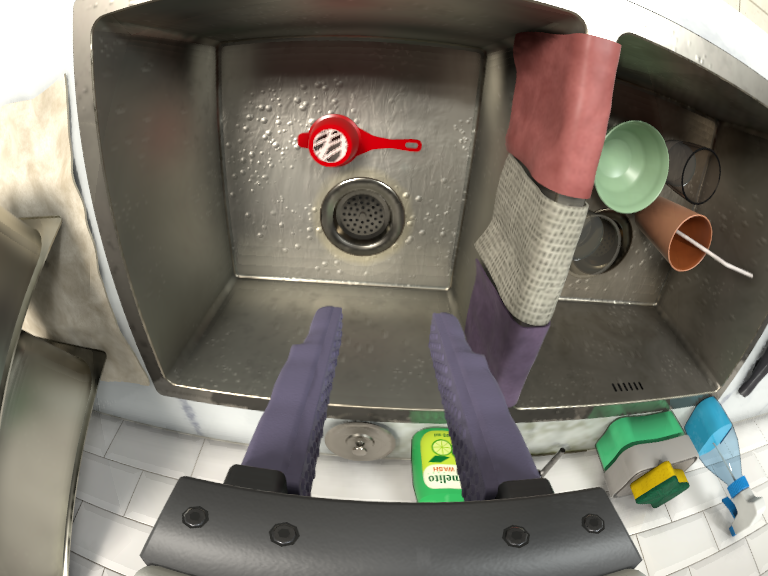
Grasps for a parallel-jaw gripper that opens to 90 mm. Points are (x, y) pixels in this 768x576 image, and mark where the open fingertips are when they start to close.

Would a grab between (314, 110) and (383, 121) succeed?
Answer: No

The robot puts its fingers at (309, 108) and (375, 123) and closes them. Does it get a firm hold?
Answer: No

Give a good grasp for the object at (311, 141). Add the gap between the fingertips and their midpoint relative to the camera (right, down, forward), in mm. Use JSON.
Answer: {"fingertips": [[333, 173], [347, 107]], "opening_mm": 86, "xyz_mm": [-54, -181, 435]}

